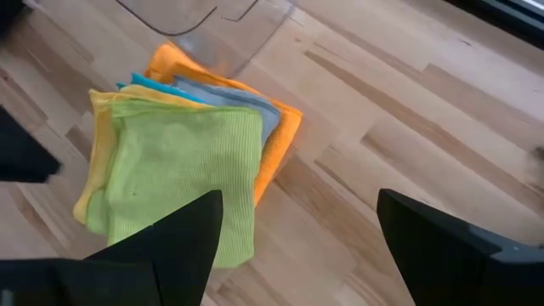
Q1. How far is the point at (363,233) away from the point at (511,18)? Report lengths in mm.
A1. 262mm

Q2. Give me the range from the camera to the point at (407,219). Report lengths in mm.
A2. 85mm

Q3. Please determine whether the point at (470,73) is closer to the camera than the point at (175,124).
A3. nope

